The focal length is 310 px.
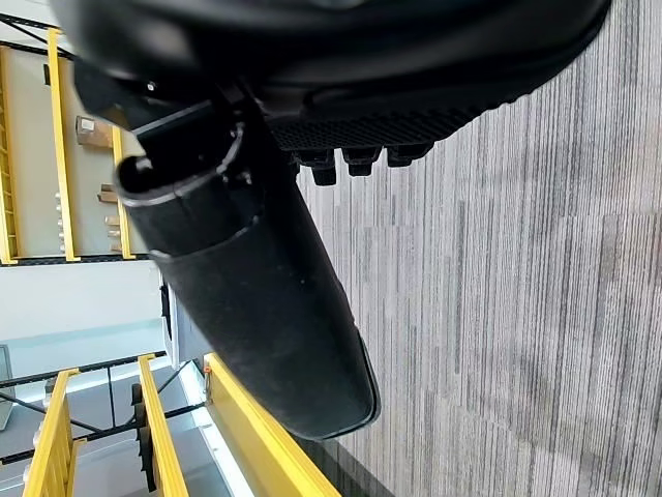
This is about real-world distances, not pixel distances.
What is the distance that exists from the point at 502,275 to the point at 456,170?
24.7cm

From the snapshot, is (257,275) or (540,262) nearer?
(257,275)

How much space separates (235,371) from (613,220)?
0.607 metres

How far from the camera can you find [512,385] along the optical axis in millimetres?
612

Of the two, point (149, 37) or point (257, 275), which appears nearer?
point (149, 37)

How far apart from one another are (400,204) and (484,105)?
2.609 feet

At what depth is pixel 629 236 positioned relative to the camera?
1.512ft

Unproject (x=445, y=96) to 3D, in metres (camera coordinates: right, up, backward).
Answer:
(0.021, 0.030, -0.058)

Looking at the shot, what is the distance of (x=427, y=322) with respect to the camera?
77.8cm

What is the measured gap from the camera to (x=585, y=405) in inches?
20.18

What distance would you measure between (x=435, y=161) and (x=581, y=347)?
0.465m

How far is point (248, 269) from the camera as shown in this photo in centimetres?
6.5

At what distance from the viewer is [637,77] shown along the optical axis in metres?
0.441

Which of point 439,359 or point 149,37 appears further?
point 439,359

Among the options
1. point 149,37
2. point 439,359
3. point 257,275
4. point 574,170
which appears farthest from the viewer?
point 439,359

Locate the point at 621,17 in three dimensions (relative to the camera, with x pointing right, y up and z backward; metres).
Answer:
(0.428, 0.356, -0.450)

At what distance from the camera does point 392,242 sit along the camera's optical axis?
86.4 centimetres

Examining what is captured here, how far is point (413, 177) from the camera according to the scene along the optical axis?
79.4cm

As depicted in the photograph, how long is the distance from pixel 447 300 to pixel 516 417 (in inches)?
10.15

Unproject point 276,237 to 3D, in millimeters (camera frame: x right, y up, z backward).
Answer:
(-11, 4, -66)

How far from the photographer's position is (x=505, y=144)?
602mm

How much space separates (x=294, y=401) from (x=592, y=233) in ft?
1.962

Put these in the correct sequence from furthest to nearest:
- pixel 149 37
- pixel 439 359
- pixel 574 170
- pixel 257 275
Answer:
pixel 439 359 → pixel 574 170 → pixel 257 275 → pixel 149 37
